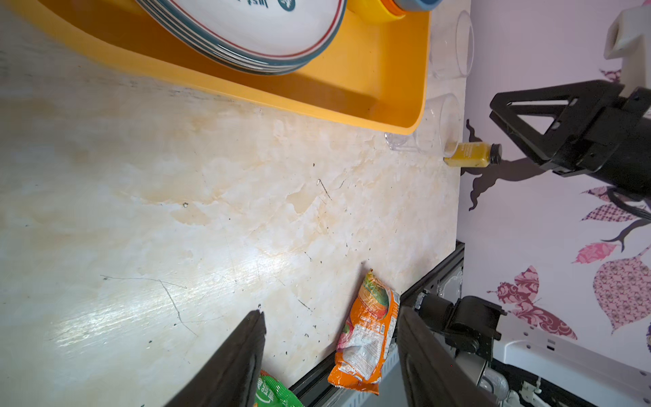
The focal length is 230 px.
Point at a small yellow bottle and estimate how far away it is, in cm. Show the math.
Location: (470, 154)
Endpoints: (472, 142), (473, 167)
Size in pixels = √((473 - 472)² + (167 - 142)²) = 25 px
Real size ≈ 5.3 cm
Distance = focal length × real size / size in pixels = 230 × 5.3 / 25 = 48.8 cm
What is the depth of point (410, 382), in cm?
8.2
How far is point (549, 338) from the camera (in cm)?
35.9
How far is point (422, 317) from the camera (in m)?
0.473
